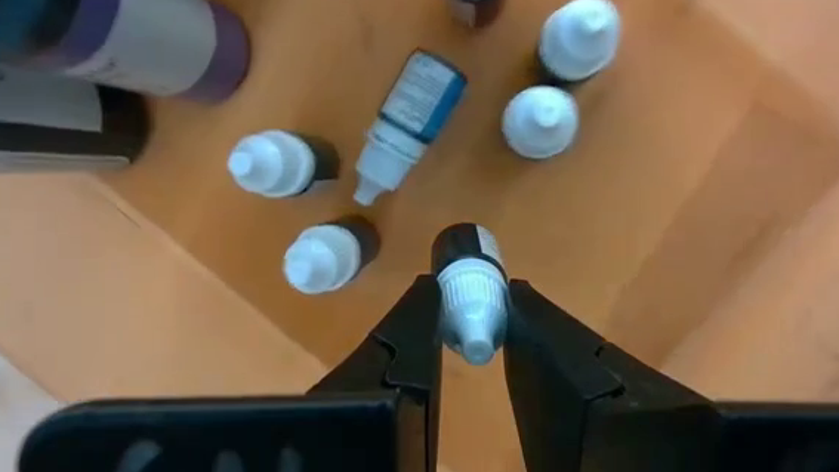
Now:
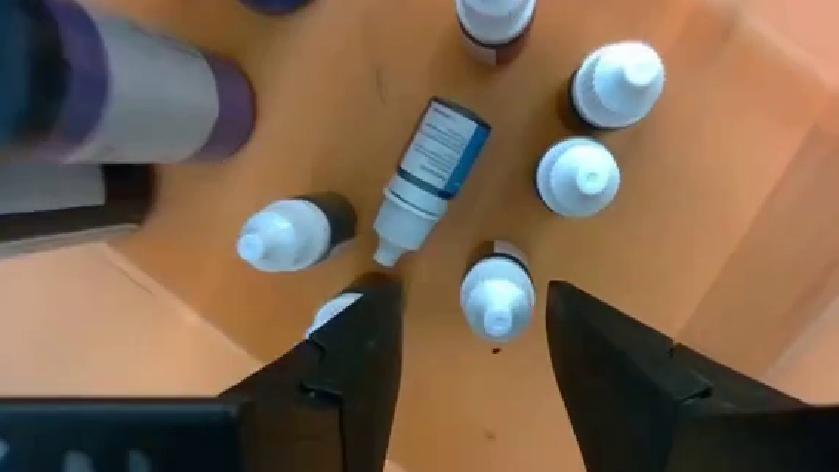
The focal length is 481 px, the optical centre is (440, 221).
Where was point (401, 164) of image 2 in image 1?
[383, 109]
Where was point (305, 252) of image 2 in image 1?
[289, 176]
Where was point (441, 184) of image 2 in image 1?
[419, 127]
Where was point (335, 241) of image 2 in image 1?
[318, 177]
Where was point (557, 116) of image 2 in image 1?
[527, 75]
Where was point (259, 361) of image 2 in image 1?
[235, 294]
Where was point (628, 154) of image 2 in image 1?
[590, 110]
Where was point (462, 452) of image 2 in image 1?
hidden
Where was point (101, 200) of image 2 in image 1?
[98, 127]
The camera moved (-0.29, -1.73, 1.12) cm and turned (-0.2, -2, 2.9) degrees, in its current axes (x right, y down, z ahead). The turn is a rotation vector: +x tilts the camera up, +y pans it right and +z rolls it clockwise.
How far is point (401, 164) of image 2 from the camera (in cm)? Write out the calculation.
In image 1: (383, 109)
Lens distortion: small
Corrected for the turn = (383, 109) rotated by (0.2, 2, -2.9) degrees = (394, 110)
Shift in y = 110 - 164 = -54 px
Pixels from centre = 110 - 221 = -111 px
Depth = (focal length * move down - pixels from centre * move ahead) / shift = (481 * (-1.73) - (-111) * 1.12) / (-54) = (-832.13 - (-124.32)) / (-54) = -707.81 / (-54) = 13.1 cm
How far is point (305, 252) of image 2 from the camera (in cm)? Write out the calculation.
In image 1: (289, 176)
Lens distortion: small
Corrected for the turn = (289, 176) rotated by (0.2, 2, -2.9) degrees = (305, 182)
Shift in y = 182 - 252 = -70 px
Pixels from centre = 182 - 221 = -39 px
Depth = (focal length * move down - pixels from centre * move ahead) / shift = (481 * (-1.73) - (-39) * 1.12) / (-70) = (-832.13 - (-43.68)) / (-70) = -788.45 / (-70) = 11.3 cm
